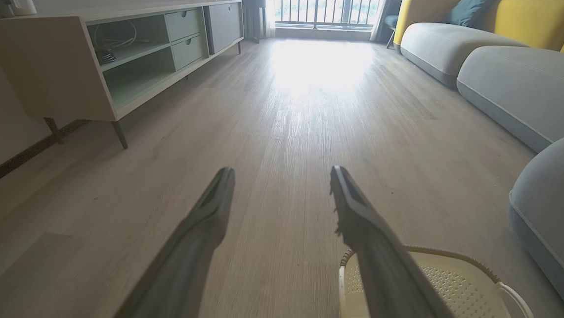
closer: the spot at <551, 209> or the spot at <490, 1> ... spot at <551, 209>
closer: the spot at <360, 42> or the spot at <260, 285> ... spot at <260, 285>
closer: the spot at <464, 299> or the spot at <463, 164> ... spot at <464, 299>
